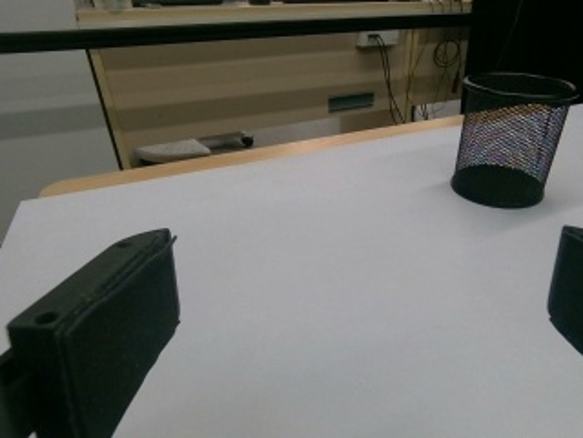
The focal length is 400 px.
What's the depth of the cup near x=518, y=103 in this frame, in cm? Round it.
30 centimetres.
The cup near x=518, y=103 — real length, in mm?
124 millimetres.
